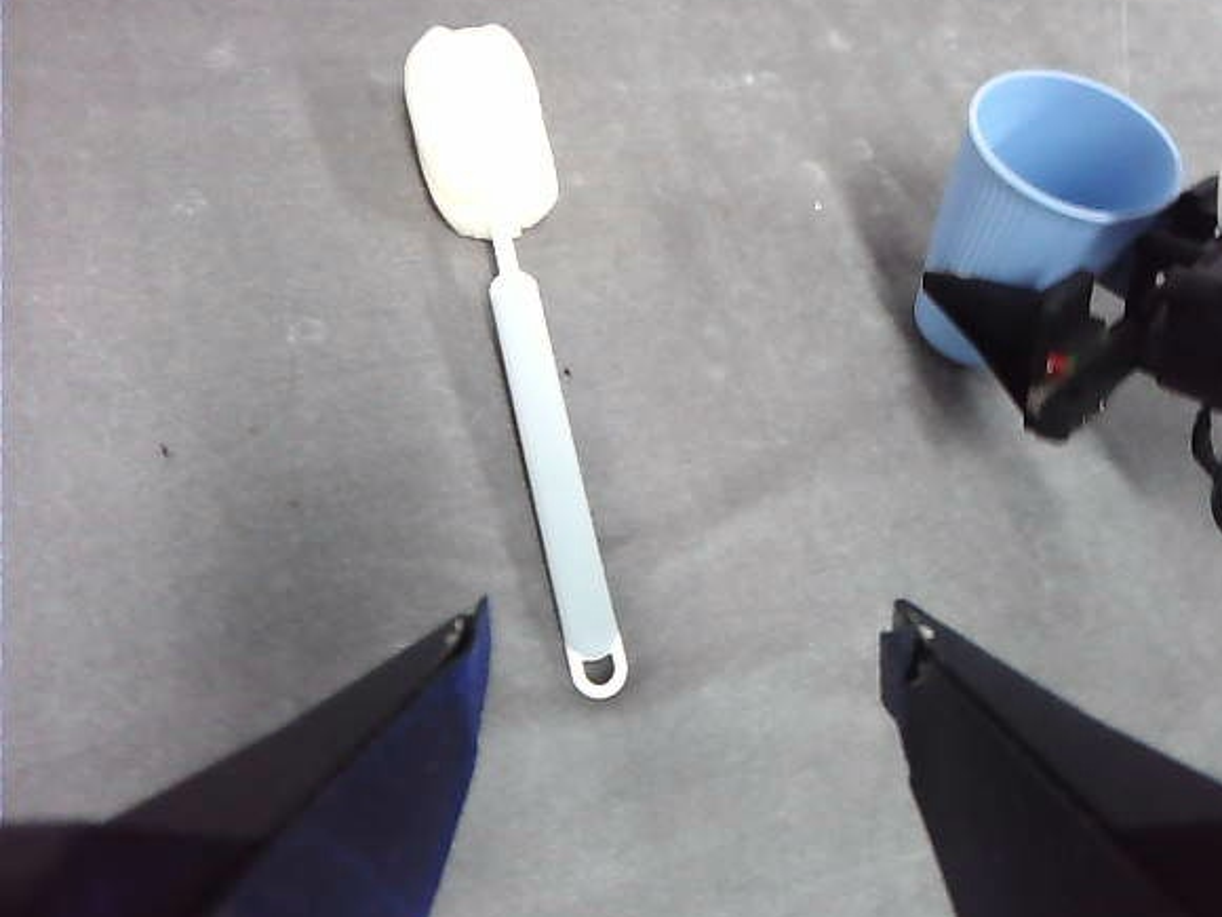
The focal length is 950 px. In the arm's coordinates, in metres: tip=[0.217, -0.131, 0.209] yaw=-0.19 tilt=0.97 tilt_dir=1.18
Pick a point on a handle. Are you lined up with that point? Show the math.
Handle: at (597, 660)
Where the gripper would land if lowered vertically: (517, 879)
Gap right in the picture ≈ 0.021 m
Gap up in the picture ≈ 0.070 m
Picture right, in the arm's axes = (cos(yaw), sin(yaw)) = (cos(-0.19), sin(-0.19)) = (0.982, -0.189)
Picture up, in the arm's axes = (-sin(yaw), cos(yaw)) = (0.189, 0.982)
Move = gap right × picture right + gap up × picture up = 0.021 × (0.982, -0.189) + 0.070 × (0.189, 0.982) = (0.034, 0.065) m
Target = tip + move = (0.217, -0.131) + (0.034, 0.065) = (0.251, -0.066) m
Length of the move = √(0.034² + 0.065²) = 0.073 m
Lined up (within 0.02 m)? 0.073 ≥ 0.02, so no
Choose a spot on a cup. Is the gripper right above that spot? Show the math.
Cup: at (1065, 167)
Where the gripper would land if lowered vertically: (517, 879)
Gap right in the picture ≈ 0.200 m
Gap up in the picture ≈ 0.276 m
Picture right, in the arm's axes = (cos(yaw), sin(yaw)) = (cos(-0.19), sin(-0.19)) = (0.982, -0.189)
Picture up, in the arm's axes = (-sin(yaw), cos(yaw)) = (0.189, 0.982)
Move = gap right × picture right + gap up × picture up = 0.200 × (0.982, -0.189) + 0.276 × (0.189, 0.982) = (0.249, 0.233) m
Target = tip + move = (0.217, -0.131) + (0.249, 0.233) = (0.466, 0.102) m
Length of the move = √(0.249² + 0.233²) = 0.341 m
Lined up (within 0.02 m)? 0.341 ≥ 0.02, so no
